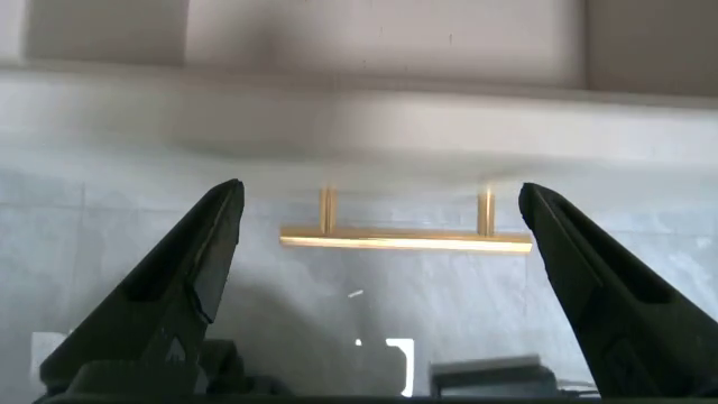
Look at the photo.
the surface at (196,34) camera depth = 28.7 cm
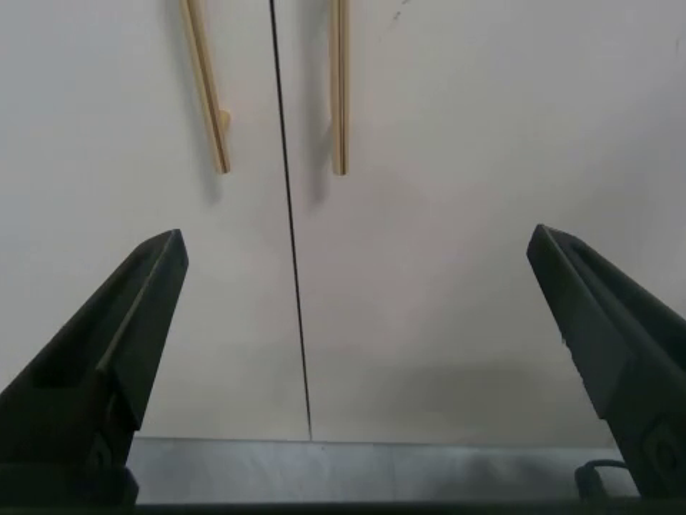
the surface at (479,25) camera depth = 26.6 cm
